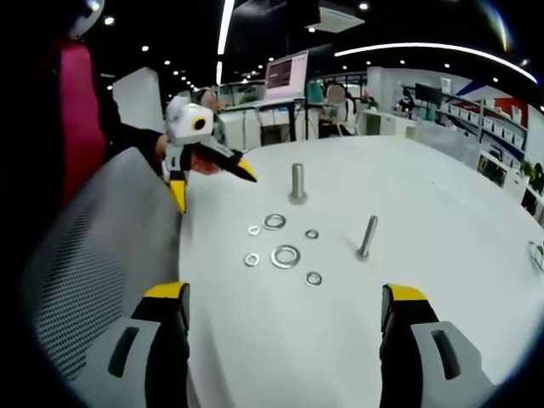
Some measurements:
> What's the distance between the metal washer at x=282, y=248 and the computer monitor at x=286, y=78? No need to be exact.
Approximately 86 centimeters
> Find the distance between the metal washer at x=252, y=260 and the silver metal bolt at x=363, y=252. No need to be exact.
Approximately 14 centimeters
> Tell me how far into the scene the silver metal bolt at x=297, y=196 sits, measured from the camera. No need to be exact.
Approximately 31 centimeters
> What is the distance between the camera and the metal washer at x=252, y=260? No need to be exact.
Approximately 22 centimeters
